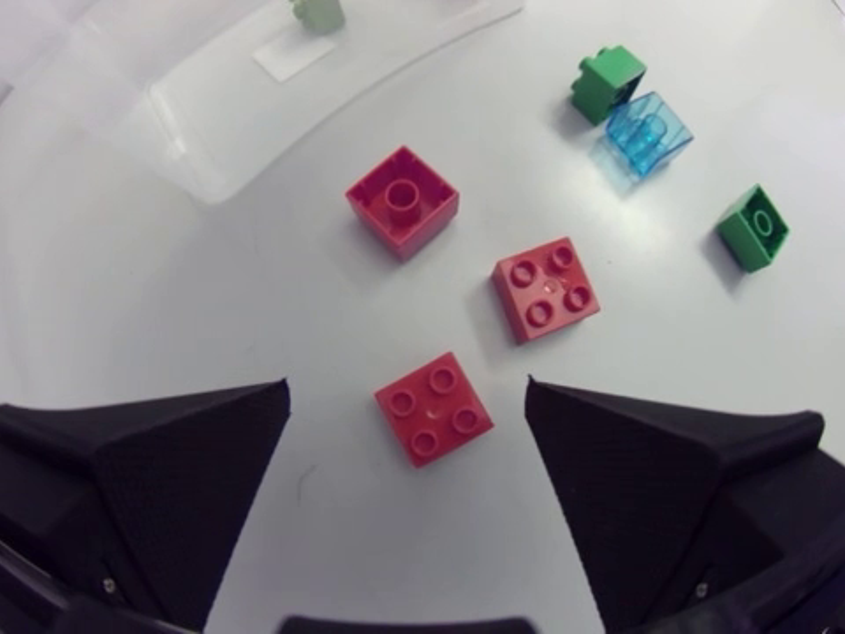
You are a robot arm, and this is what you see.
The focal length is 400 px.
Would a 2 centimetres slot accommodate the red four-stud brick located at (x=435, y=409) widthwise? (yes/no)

No

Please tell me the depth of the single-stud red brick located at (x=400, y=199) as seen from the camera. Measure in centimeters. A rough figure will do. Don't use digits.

Sixteen centimetres

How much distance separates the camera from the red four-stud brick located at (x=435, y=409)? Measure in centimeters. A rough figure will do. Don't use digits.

Thirteen centimetres

